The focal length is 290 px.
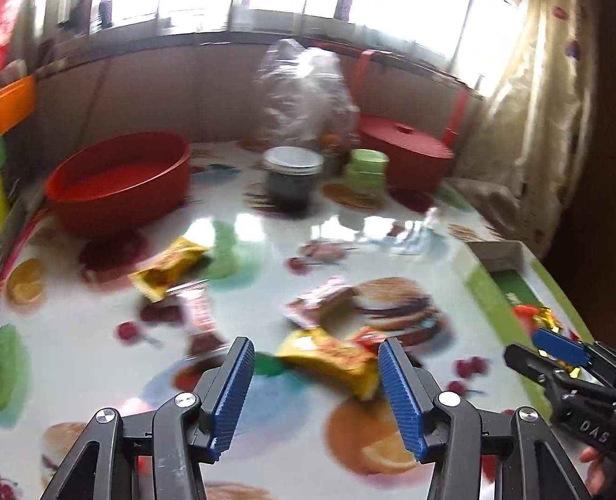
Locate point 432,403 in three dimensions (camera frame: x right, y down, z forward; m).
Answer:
(0.037, 0.045, 0.070)

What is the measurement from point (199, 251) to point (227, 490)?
0.21 m

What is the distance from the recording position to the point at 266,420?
170 mm

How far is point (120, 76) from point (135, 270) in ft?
1.36

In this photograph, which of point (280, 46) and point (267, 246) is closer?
point (267, 246)

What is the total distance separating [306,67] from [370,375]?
411 mm

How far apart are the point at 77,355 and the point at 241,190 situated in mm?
293

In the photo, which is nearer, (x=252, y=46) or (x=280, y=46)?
(x=280, y=46)

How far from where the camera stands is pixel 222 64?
44.0 cm

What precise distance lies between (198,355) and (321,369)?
0.09 metres

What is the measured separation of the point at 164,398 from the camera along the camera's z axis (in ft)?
0.55

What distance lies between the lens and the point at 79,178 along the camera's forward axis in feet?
1.08

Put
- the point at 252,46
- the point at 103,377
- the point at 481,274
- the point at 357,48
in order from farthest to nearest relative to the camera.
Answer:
1. the point at 357,48
2. the point at 252,46
3. the point at 481,274
4. the point at 103,377

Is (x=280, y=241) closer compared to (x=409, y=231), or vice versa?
(x=280, y=241)

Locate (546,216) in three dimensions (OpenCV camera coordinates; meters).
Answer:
(0.672, -0.113, 0.590)

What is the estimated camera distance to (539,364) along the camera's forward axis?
129mm

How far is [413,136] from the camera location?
49.8 cm

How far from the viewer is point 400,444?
166 millimetres

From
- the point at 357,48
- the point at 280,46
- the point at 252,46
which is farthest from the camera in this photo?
the point at 357,48

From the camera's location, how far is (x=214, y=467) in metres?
0.14

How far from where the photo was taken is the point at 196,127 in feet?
1.65

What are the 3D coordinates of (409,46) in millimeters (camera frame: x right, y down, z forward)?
(242, -507, 536)

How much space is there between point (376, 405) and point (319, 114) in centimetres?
39.7
